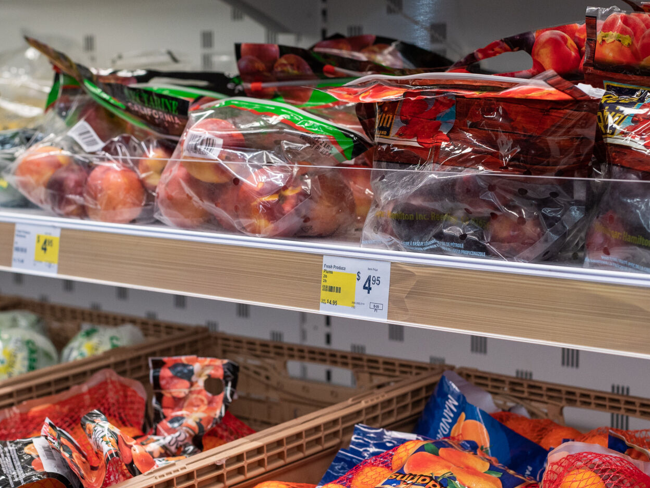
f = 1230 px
**check: width of the plastic bag of plum at pixel 476,163 < 0.08 m? True or false?**
False

**check: width of the nectarine at pixel 114,194 < 0.03 m? True or false?**
False

**The red mesh bag of mandarin at pixel 71,411 to the plastic bag of plum at pixel 476,163, how far (m)? Reply in plain English.**
~0.7 m

